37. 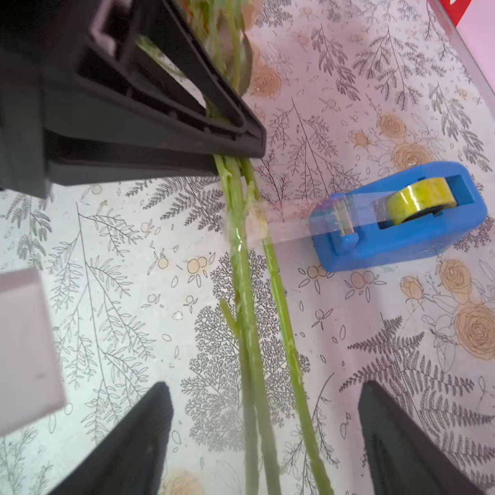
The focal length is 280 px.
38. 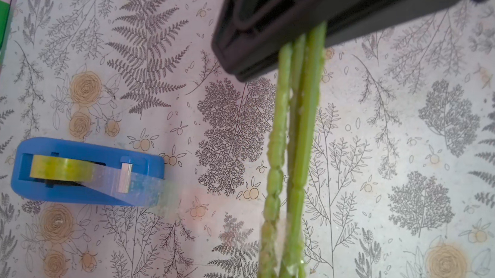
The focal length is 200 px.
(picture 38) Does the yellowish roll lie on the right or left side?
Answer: left
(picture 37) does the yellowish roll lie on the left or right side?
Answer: right
